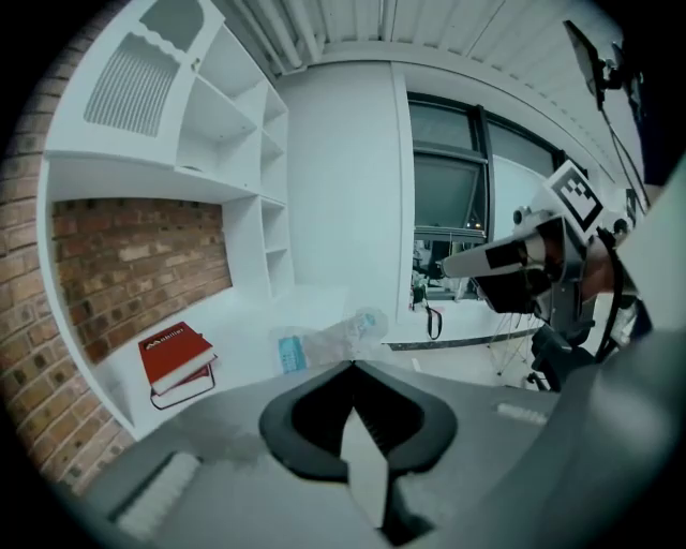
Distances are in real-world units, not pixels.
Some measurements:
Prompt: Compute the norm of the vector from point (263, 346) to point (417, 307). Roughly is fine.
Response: Roughly 128 cm.

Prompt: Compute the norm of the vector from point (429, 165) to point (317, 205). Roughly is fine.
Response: Roughly 115 cm.

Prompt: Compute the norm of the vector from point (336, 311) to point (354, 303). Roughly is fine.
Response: Roughly 68 cm.

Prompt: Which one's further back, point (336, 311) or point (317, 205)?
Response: The more distant is point (317, 205).

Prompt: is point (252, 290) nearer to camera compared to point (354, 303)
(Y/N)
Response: Y

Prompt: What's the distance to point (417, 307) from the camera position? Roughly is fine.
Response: 136 cm.

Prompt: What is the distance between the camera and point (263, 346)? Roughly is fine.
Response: Point (263, 346) sits about 43 cm away.

